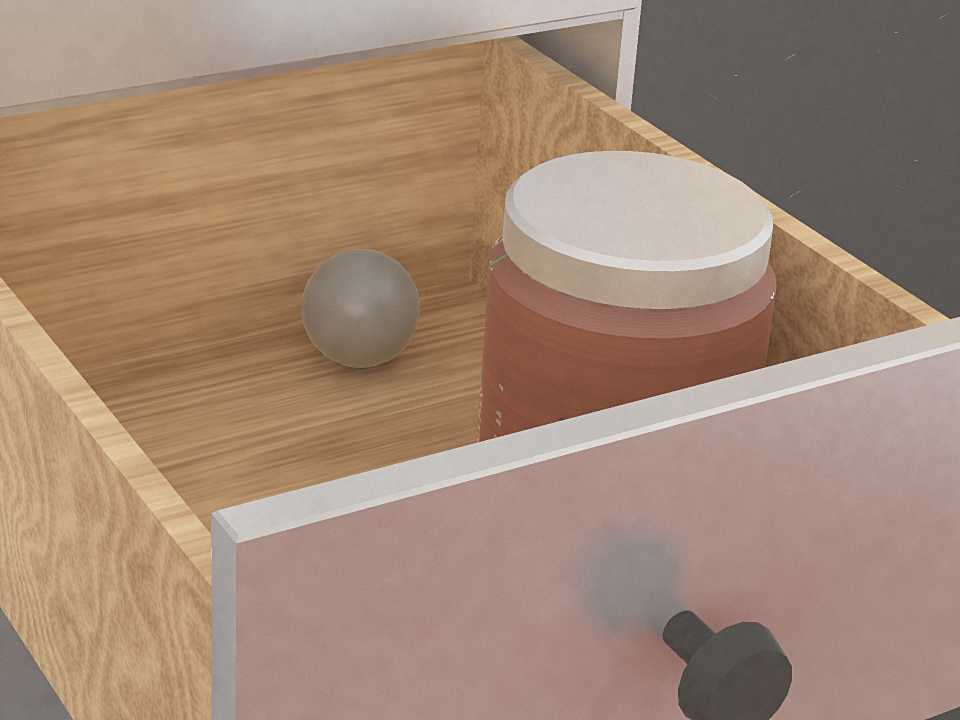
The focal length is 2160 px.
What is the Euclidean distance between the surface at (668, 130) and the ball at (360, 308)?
approx. 0.603m
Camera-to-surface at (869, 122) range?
approx. 1.306m
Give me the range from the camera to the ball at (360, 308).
approx. 0.705m
